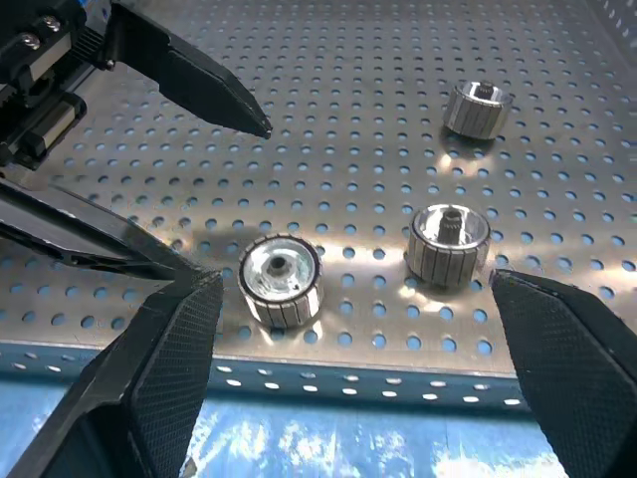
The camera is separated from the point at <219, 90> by 17.4 cm.
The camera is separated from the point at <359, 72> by 30.6 cm.
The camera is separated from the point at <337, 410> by 16.4 cm.
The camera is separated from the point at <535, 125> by 26.4 cm.
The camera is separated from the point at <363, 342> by 17.7 cm.
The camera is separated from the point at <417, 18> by 35.7 cm.
